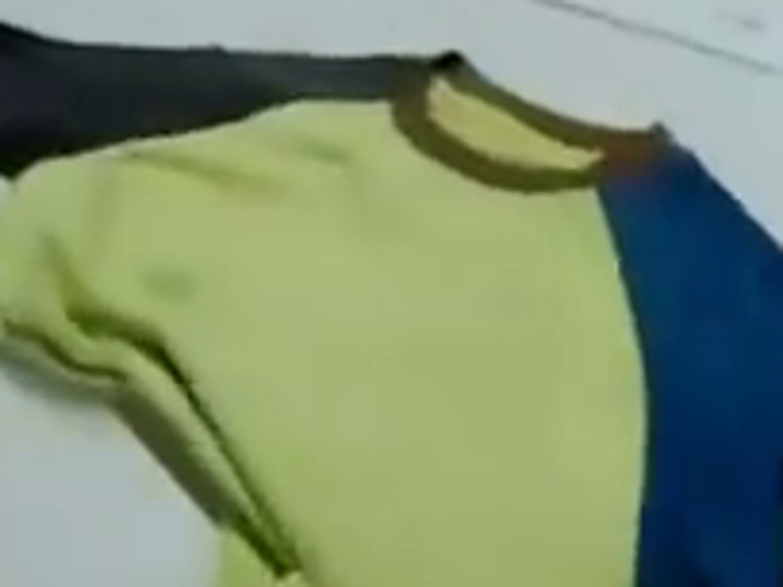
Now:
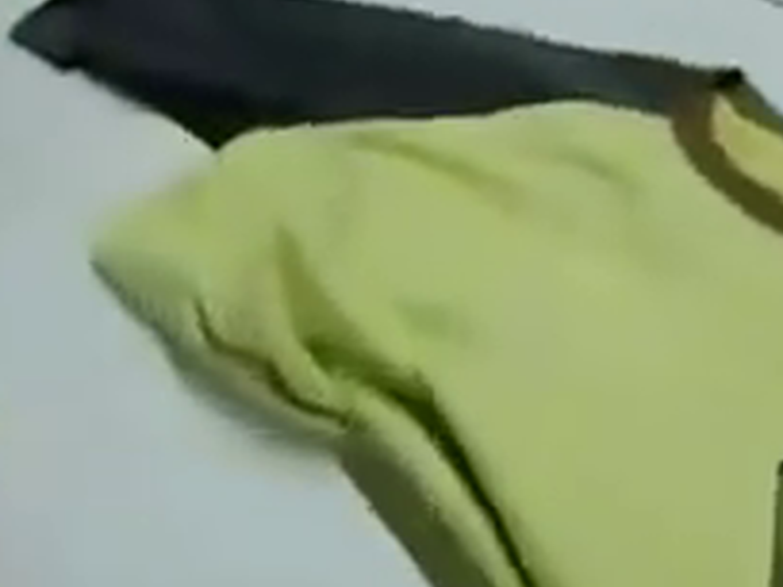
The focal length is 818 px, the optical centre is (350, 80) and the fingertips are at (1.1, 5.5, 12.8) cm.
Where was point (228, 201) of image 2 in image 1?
[19, 221]
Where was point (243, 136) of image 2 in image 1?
[33, 168]
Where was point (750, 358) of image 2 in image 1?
[458, 292]
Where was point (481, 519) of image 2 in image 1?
[208, 435]
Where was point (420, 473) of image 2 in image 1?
[161, 403]
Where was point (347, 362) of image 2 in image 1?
[106, 328]
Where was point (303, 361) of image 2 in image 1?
[72, 332]
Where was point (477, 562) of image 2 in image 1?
[211, 467]
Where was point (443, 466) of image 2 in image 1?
[179, 396]
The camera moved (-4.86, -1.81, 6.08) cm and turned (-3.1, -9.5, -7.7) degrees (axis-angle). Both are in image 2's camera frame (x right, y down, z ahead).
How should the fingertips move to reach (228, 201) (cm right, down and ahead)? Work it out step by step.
Match in image 1: (19, 221)
Lens distortion: too large to triangulate
Estimated depth ≈ 31.7 cm
Right of the camera = (x - centre x) · depth / focal length = (228 - 350) · 31.7 / 818 = -4.7 cm
Down from the camera = (y - centre y) · depth / focal length = (201 - 80) · 31.7 / 818 = 4.7 cm
From the fingertips = (right, down, depth) - fingertips = (-4.7, 4.7, 31.7) - (1.1, 5.5, 12.8) = (-5.8, -0.8, 18.9) cm
Between the fingers? no
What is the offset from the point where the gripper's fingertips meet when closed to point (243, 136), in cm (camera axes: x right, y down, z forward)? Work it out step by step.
Match in image 1: (33, 168)
Lens distortion: too large to triangulate
Estimated depth ≈ 34.8 cm
Right of the camera = (x - centre x) · depth / focal length = (243 - 350) · 34.8 / 818 = -4.6 cm
Down from the camera = (y - centre y) · depth / focal length = (136 - 80) · 34.8 / 818 = 2.4 cm
From the fingertips = (right, down, depth) - fingertips = (-4.6, 2.4, 34.8) - (1.1, 5.5, 12.8) = (-5.7, -3.1, 22.0) cm
Between the fingers? no
